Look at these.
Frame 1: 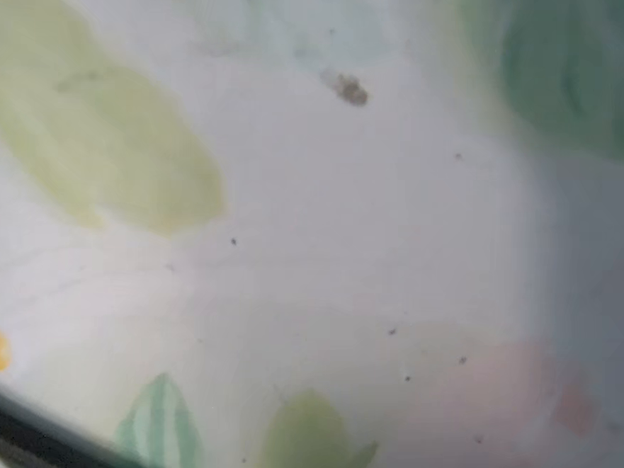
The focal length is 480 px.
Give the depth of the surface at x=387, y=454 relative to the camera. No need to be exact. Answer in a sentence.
From the viewpoint of this photo, the surface at x=387, y=454 is 8 centimetres away.
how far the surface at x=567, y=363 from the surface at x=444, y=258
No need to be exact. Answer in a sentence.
Between the surface at x=567, y=363 and the surface at x=444, y=258, the distance is 3 centimetres.
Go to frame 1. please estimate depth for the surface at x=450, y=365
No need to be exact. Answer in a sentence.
The surface at x=450, y=365 lies at roughly 8 centimetres from the camera.
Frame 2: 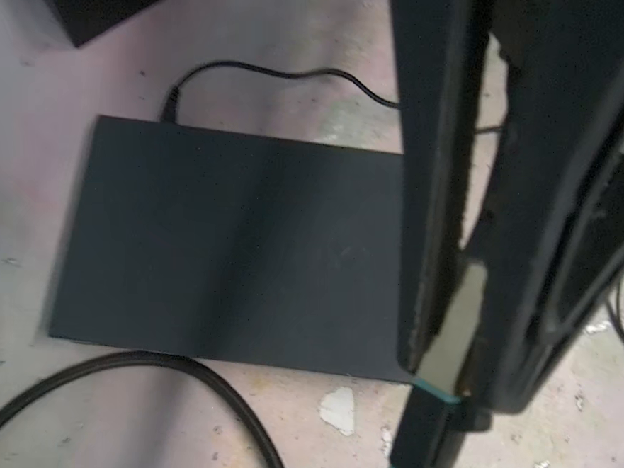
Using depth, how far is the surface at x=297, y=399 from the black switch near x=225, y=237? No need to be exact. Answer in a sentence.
A straight line from the surface at x=297, y=399 to the black switch near x=225, y=237 would be 8 centimetres long.
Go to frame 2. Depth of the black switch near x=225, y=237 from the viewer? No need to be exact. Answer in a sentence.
Looking through the camera, the black switch near x=225, y=237 is about 22 centimetres away.
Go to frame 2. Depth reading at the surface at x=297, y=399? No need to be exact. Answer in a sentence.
Along the camera's viewing axis, the surface at x=297, y=399 is 22 centimetres out.
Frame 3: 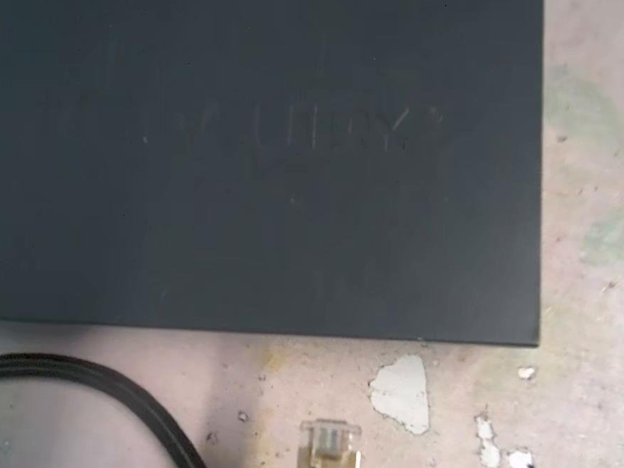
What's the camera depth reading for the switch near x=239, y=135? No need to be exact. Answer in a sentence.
The estimated depth of the switch near x=239, y=135 from the camera is 13 centimetres.
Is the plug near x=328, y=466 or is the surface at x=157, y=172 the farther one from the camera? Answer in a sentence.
Checking the plug near x=328, y=466 against the surface at x=157, y=172, the farther from the camera turns out to be the surface at x=157, y=172.
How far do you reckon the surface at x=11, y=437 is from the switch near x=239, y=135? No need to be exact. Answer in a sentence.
The distance of the surface at x=11, y=437 from the switch near x=239, y=135 is about 11 centimetres.
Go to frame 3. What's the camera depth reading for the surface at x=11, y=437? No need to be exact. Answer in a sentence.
From the lens, the surface at x=11, y=437 is about 14 centimetres away.
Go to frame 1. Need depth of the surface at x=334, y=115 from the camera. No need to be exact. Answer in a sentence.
Along the camera's viewing axis, the surface at x=334, y=115 is 8 centimetres out.
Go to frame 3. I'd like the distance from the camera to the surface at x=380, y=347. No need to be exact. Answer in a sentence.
The estimated depth of the surface at x=380, y=347 from the camera is 14 centimetres.
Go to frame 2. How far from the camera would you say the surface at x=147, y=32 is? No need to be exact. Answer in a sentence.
The estimated depth of the surface at x=147, y=32 from the camera is 30 centimetres.
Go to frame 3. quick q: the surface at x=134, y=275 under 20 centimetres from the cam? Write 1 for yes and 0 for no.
1
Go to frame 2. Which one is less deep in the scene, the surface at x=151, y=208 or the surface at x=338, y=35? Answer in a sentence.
Between the surface at x=151, y=208 and the surface at x=338, y=35, the lens is nearest to the surface at x=151, y=208.
